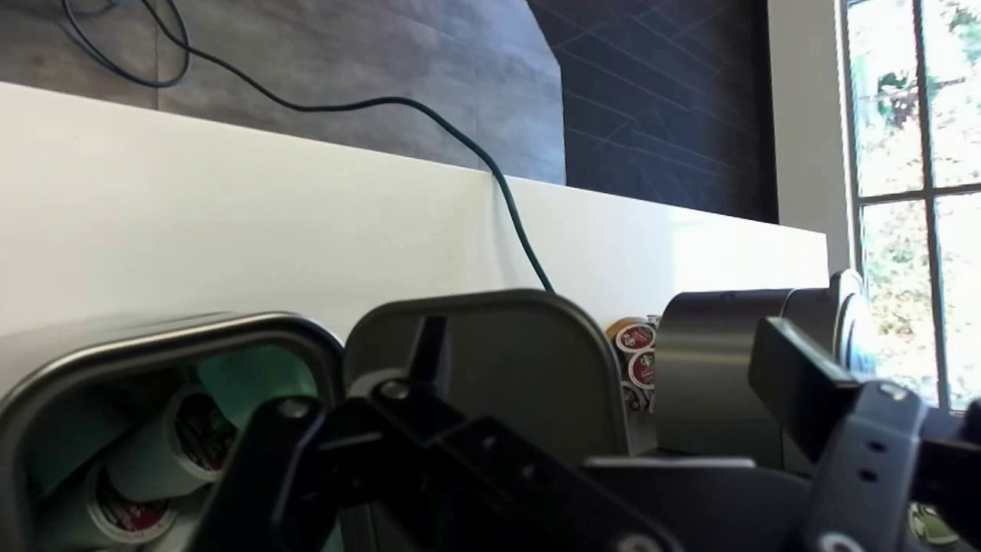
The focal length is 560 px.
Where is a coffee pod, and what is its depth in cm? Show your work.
Position in the image: (165, 462)
Edge pixels: (146, 423), (203, 485)
Size in the image = sqrt((203 - 146)**2 + (485 - 423)**2) = 84 px
Physical size ~ 4.0 cm
Depth = focal length * physical size / size in the image = 560 * 4.0 / 84 = 26.7 cm
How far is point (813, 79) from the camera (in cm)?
320.9
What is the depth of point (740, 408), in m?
0.388
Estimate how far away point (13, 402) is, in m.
0.156
